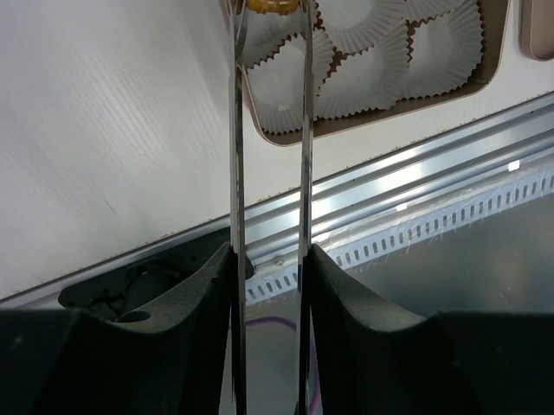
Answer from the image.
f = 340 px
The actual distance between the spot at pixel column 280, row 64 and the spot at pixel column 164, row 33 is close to 0.090 meters.
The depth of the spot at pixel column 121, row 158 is 0.291 meters.
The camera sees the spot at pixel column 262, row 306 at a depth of 0.416 meters.
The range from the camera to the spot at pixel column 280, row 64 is 0.272 meters.
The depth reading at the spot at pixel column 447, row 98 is 0.265 meters.
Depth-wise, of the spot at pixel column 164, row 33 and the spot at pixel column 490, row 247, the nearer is the spot at pixel column 164, row 33.
